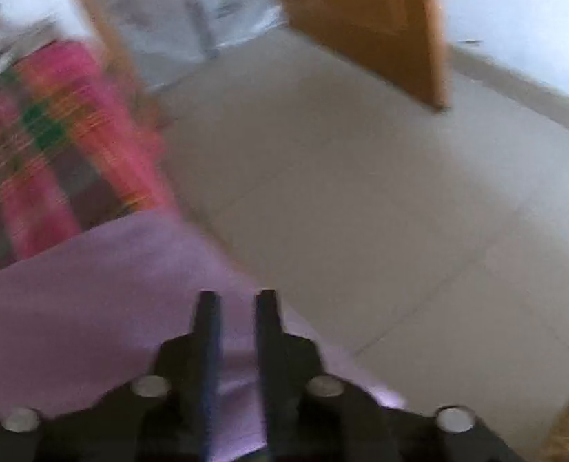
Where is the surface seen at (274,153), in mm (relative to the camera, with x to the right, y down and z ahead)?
(-30, -243, 1311)

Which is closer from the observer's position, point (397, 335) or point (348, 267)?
point (397, 335)

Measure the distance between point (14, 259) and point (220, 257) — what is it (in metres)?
0.138

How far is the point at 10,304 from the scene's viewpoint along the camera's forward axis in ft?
0.570

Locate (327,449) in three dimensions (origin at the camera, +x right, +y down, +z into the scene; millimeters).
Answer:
(9, 41, 71)

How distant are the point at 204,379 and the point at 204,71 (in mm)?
1896

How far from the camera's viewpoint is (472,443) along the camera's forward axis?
65 mm

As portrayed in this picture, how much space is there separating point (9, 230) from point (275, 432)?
0.826 ft

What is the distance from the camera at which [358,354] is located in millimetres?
852

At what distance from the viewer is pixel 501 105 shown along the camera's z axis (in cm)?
117.4

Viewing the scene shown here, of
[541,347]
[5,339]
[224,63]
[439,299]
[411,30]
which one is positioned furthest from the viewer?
[224,63]

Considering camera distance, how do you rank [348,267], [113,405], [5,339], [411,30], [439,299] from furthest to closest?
1. [411,30]
2. [348,267]
3. [439,299]
4. [5,339]
5. [113,405]

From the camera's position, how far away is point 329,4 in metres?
1.409

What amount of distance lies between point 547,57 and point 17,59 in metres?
1.556

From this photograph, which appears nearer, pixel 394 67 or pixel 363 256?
pixel 363 256

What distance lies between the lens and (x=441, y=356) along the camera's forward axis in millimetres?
796

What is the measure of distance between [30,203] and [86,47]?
33.9 cm

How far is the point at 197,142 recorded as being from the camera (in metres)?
1.454

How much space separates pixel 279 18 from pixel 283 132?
0.874 meters

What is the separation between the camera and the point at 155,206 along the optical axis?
23.1 cm

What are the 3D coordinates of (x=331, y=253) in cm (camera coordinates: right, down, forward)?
(11.5, 5.4, 102.8)

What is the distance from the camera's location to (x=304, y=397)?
80 mm

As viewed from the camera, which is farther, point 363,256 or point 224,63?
point 224,63
